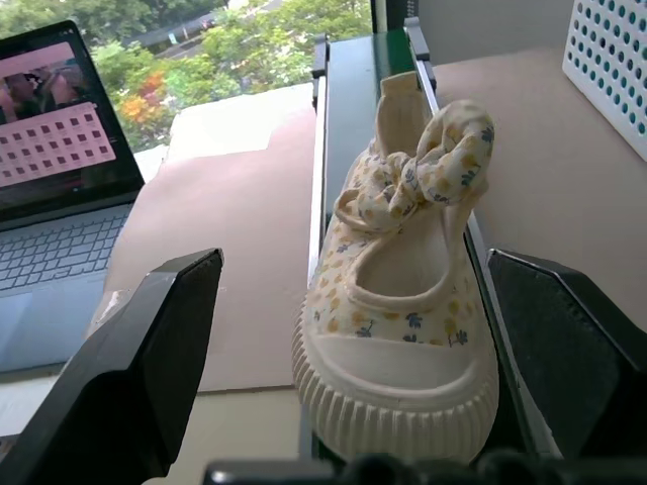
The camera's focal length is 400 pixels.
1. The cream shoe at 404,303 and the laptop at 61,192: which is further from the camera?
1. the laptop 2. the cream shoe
1
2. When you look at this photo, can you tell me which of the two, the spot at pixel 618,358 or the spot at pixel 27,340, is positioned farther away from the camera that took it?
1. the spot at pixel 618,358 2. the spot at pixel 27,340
2
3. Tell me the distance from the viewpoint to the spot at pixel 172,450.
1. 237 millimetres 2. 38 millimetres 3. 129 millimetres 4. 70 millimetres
4
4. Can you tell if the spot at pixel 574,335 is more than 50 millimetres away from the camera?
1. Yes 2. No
1
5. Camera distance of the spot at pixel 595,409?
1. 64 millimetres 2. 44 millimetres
1
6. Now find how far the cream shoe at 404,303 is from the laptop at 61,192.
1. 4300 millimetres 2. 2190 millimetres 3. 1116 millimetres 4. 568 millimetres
4
